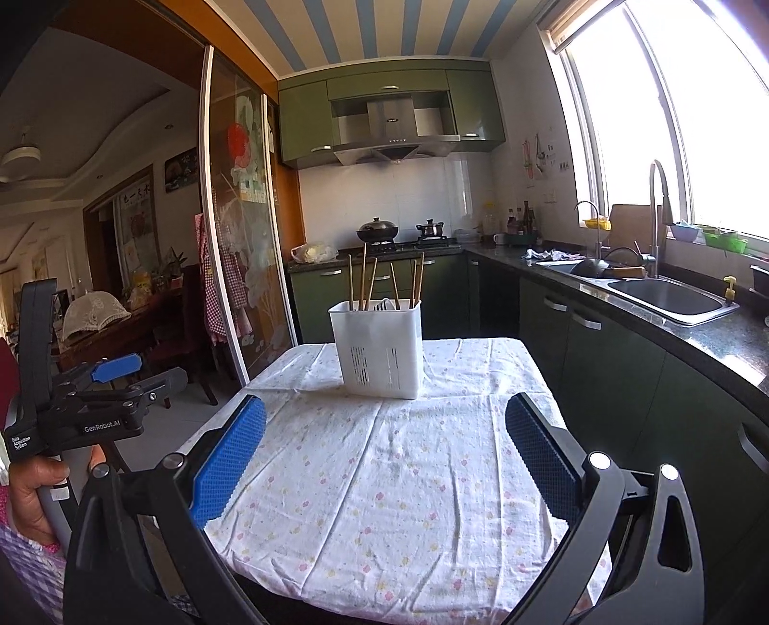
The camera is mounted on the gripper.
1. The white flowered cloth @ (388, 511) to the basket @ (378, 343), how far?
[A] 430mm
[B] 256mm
[B]
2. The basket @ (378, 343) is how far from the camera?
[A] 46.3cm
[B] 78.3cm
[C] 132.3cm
[A]
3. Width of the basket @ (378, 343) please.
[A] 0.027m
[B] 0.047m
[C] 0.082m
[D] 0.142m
[D]
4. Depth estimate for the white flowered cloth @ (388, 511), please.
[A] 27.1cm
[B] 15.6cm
[A]
